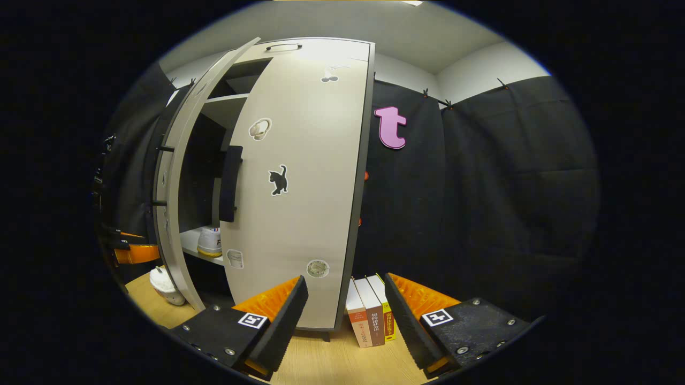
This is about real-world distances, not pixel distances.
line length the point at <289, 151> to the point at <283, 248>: 21.2 centimeters
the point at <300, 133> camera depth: 30.3 centimeters
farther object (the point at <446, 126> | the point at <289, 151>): the point at <446, 126>
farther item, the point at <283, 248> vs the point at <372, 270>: the point at <372, 270>
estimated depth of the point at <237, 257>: 29.2 centimeters
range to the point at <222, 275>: 58.5 centimeters
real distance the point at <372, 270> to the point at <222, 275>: 80.4 centimeters
